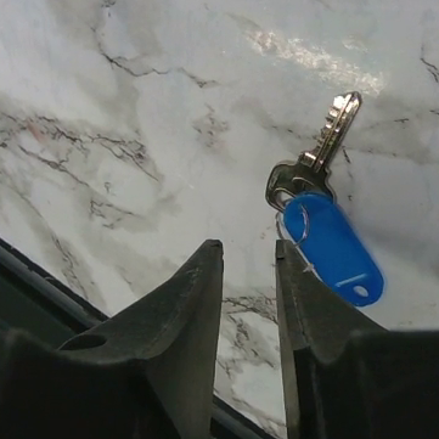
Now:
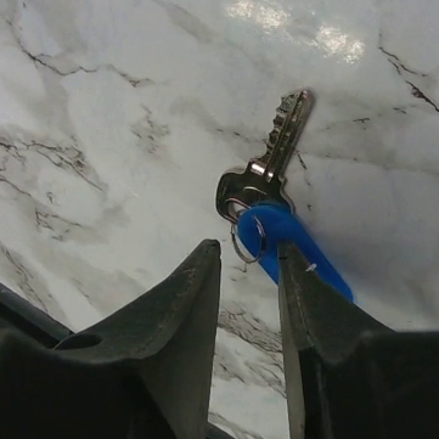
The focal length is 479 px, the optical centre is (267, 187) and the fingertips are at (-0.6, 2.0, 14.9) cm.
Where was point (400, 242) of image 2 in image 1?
[430, 229]
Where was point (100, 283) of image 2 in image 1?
[144, 270]
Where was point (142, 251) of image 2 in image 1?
[190, 238]
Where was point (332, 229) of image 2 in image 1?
[369, 217]
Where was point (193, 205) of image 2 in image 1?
[244, 195]
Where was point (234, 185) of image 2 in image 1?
[284, 175]
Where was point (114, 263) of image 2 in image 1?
[161, 250]
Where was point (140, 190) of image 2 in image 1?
[195, 180]
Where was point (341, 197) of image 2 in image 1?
[379, 188]
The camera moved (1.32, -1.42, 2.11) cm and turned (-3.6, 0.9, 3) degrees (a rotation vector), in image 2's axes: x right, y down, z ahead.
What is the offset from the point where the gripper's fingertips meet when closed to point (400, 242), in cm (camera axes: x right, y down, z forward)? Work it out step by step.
Match in image 1: (430, 229)
Lens distortion: small
Corrected for the turn = (430, 229) rotated by (3.6, -0.9, -3) degrees = (422, 190)
Disparity in y = 190 − 242 = -52 px
Pixels from centre = 190 − 187 = 3 px
Depth = (focal length × move down − pixels from centre × move ahead) ÷ disparity = (479 × (-1.42) − 3 × 2.11) ÷ (-52) = (-680.18 − 6.33) ÷ (-52) = -686.51 ÷ (-52) = 13.2 cm
Right of the camera = (x − centre x) × depth ÷ focal length = (400 − 267) × 13.2 ÷ 479 = 3.7 cm
Down from the camera = (y − centre y) × depth ÷ focal length = (242 − 187) × 13.2 ÷ 479 = 1.5 cm
From the fingertips = (right, down, depth) − fingertips = (3.7, 1.5, 13.2) − (-0.6, 2.0, 14.9) = (4.3, -0.5, -1.7) cm
Would the fingertips close on that exact spot? maybe
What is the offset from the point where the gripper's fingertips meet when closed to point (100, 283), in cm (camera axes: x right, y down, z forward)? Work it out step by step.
Match in image 1: (144, 270)
Lens distortion: small
Corrected for the turn = (144, 270) rotated by (3.6, -0.9, -3) degrees = (141, 246)
Disparity in x = 141 − 100 = 41 px
Pixels from centre = 141 − 267 = -126 px
Depth = (focal length × move right − pixels from centre × move ahead) ÷ disparity = (479 × 1.32 − (-126) × 2.11) ÷ 41 = (632.28 − (-265.86)) ÷ 41 = 898.14 ÷ 41 = 21.9 cm
Right of the camera = (x − centre x) × depth ÷ focal length = (100 − 267) × 21.9 ÷ 479 = -7.6 cm
Down from the camera = (y − centre y) × depth ÷ focal length = (283 − 187) × 21.9 ÷ 479 = 4.4 cm
From the fingertips = (right, down, depth) − fingertips = (-7.6, 4.4, 21.9) − (-0.6, 2.0, 14.9) = (-7.0, 2.4, 7.0) cm
Would the fingertips close on that exact spot? no
